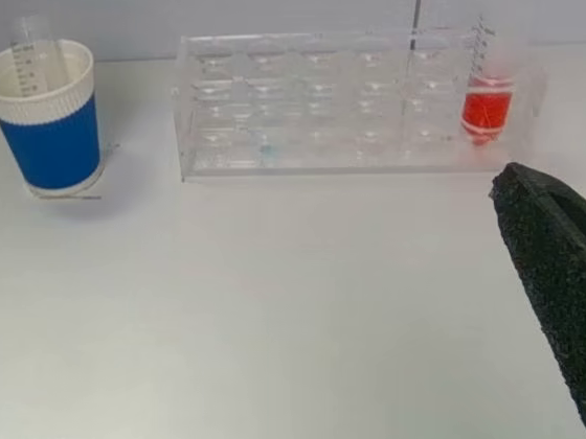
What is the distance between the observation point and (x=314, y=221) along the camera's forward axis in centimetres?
47.0

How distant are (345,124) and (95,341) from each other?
246mm

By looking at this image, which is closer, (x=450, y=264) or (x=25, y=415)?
(x=25, y=415)

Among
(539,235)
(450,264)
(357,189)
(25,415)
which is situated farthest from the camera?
(357,189)

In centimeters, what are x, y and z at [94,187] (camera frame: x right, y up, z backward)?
(-15.1, 2.4, -49.6)

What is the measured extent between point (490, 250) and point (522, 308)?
48mm

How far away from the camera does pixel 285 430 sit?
353 mm

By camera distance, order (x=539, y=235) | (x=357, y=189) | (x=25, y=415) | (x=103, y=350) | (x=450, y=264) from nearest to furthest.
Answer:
(x=539, y=235)
(x=25, y=415)
(x=103, y=350)
(x=450, y=264)
(x=357, y=189)

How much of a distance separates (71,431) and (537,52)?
509mm

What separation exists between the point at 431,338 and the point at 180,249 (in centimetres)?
16.6

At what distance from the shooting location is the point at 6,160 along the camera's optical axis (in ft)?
1.710

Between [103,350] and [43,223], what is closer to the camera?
[103,350]

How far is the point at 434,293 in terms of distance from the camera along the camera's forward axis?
42.3 cm

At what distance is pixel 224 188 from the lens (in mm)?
496

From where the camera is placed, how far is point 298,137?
0.513m

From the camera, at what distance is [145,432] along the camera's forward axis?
0.349m

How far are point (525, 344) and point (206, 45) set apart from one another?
1.227 ft

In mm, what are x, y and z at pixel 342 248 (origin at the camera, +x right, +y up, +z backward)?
(30, -18, -450)

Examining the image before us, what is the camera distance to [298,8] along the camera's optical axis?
0.589 metres

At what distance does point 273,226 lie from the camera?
0.465 meters

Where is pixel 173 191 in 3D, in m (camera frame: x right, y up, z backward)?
(-0.090, 0.021, -0.494)

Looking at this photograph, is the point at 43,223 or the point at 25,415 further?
the point at 43,223

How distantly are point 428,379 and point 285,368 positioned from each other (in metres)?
0.076
